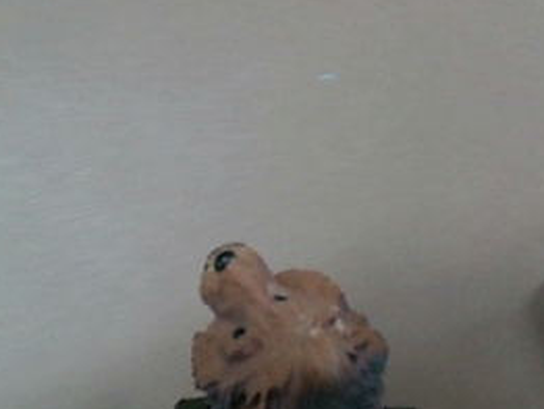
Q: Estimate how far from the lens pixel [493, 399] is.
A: ~23.3 cm
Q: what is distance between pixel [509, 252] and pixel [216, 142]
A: ~9.3 cm
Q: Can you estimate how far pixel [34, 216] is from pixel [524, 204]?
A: ~14.2 cm
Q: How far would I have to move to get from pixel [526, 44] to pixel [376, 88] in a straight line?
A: ~5.0 cm
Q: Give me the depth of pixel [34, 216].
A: ~22.9 cm
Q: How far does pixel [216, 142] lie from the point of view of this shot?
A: ~23.4 cm
